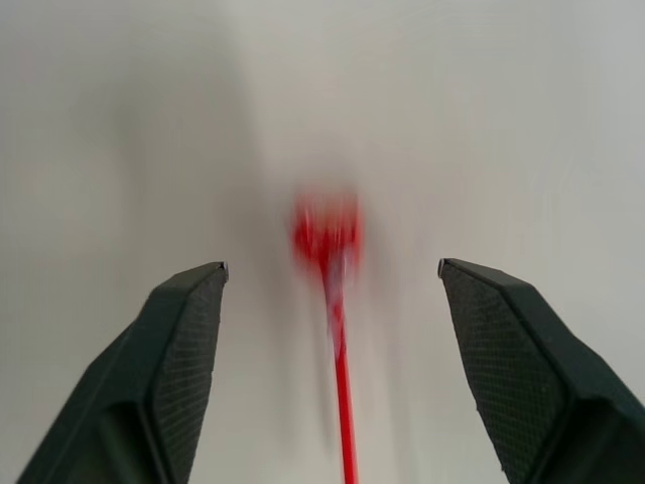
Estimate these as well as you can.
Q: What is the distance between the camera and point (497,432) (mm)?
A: It's roughly 73 millimeters from the lens.
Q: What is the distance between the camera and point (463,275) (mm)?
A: It's roughly 90 millimeters from the lens.
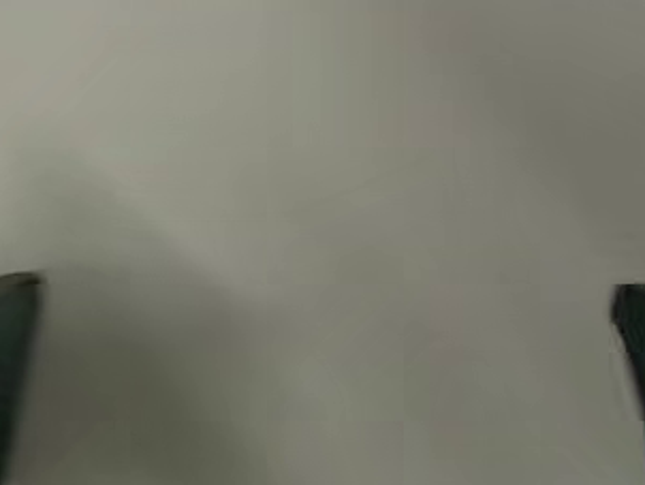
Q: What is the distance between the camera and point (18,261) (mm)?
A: It's roughly 106 millimeters from the lens.
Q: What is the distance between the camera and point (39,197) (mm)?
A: It's roughly 109 millimeters from the lens.
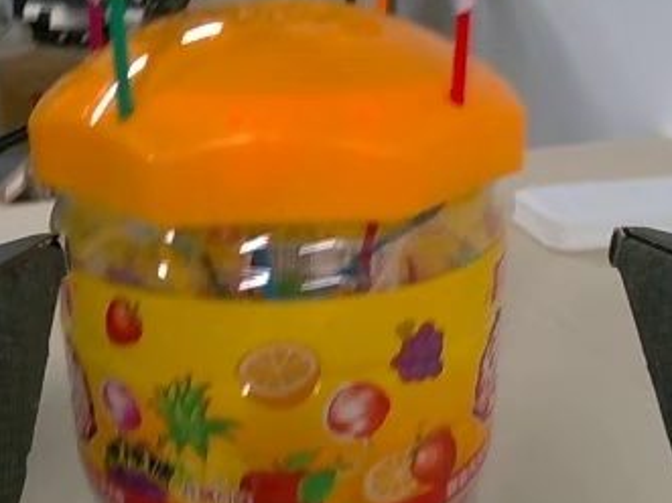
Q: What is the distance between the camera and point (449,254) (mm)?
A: It's roughly 204 millimeters from the lens.
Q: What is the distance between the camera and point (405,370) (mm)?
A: It's roughly 206 millimeters from the lens.
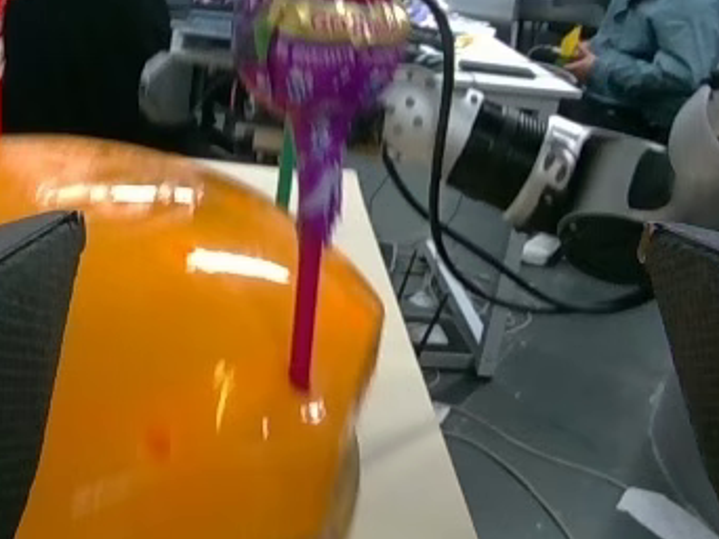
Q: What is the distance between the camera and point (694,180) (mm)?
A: It's roughly 410 millimeters from the lens.
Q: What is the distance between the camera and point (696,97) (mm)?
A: It's roughly 414 millimeters from the lens.
